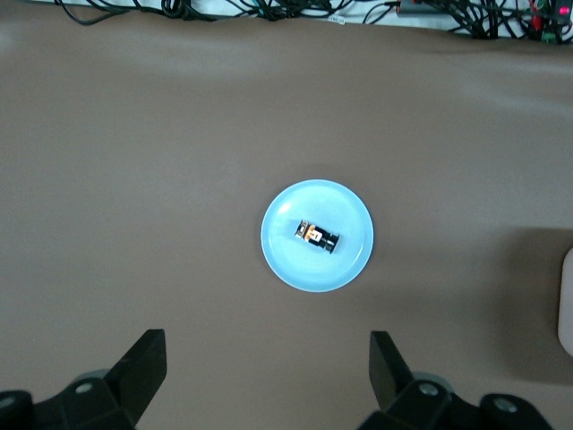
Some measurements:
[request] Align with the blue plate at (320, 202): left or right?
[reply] right
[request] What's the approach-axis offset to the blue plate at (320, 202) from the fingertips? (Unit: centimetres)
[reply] ~43.0 centimetres
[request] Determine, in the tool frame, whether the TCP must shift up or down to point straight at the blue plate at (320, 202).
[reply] up
